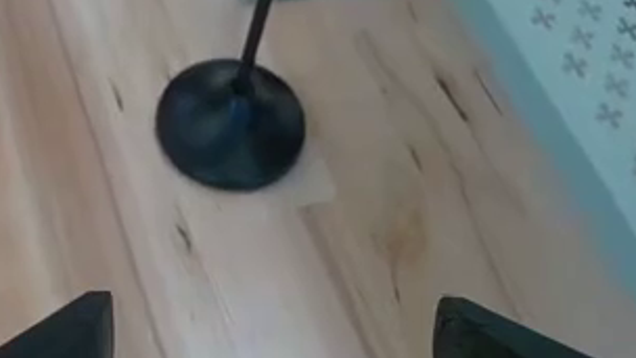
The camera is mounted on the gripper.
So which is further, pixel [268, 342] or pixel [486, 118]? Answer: pixel [486, 118]
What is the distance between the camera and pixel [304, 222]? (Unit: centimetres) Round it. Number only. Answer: 30
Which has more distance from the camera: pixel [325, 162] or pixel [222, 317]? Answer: pixel [325, 162]
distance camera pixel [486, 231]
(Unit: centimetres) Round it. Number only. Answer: 32
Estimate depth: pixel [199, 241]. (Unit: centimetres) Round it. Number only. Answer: 28
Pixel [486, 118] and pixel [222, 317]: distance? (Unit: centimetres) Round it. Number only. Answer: 17
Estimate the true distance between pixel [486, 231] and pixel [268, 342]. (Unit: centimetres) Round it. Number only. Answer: 11
